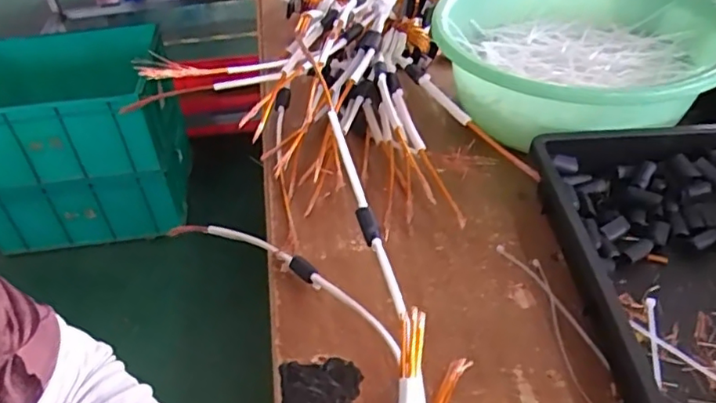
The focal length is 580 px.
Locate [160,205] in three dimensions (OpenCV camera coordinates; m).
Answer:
(-0.520, 0.009, 1.502)

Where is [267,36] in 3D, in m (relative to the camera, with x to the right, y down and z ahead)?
(-0.147, -0.268, 0.937)

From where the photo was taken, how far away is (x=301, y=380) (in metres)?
0.447

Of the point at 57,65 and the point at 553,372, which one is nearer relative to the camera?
the point at 553,372

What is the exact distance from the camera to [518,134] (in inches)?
25.17

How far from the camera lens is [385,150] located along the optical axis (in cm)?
64.8

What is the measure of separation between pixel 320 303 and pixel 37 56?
4.808 ft

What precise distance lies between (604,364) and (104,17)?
2.703 m

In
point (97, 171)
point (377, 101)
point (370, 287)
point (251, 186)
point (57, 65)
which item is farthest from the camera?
point (251, 186)

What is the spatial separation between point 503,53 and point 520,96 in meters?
0.156

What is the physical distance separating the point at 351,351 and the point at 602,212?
26.9 centimetres

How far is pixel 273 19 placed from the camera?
3.083 ft

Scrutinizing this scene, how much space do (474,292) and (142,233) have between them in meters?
1.231

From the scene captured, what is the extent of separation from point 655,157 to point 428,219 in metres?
0.227

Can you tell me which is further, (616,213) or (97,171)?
(97,171)

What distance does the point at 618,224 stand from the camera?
1.814ft

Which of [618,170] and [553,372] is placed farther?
[618,170]

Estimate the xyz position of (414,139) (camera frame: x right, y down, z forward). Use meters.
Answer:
(0.059, -0.064, 0.607)

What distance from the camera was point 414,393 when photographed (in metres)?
0.382

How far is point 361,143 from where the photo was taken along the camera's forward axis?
697mm

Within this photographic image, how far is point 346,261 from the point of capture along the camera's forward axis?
1.789ft

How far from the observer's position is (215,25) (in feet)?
9.078

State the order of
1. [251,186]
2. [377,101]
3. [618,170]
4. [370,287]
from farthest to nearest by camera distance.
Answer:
1. [251,186]
2. [377,101]
3. [618,170]
4. [370,287]
